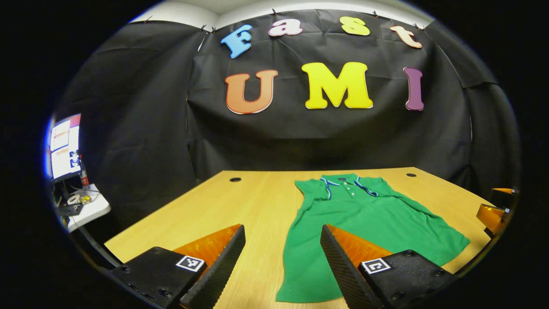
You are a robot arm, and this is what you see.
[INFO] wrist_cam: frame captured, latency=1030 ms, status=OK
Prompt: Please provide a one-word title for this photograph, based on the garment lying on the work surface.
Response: Shirt

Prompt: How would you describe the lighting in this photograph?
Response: The scene is brightly and fairly evenly lit.

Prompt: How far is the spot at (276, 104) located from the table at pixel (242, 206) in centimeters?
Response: 54.3 cm.

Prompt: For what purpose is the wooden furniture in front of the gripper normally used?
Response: It is normally used as a surface on which to place items or carry out work.

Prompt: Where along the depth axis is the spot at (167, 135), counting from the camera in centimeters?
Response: 63.8 cm.

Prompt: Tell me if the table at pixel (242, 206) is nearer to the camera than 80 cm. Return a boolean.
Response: True

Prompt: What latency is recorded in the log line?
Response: 1030 ms

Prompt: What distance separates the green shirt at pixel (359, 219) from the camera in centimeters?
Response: 27.9 cm.

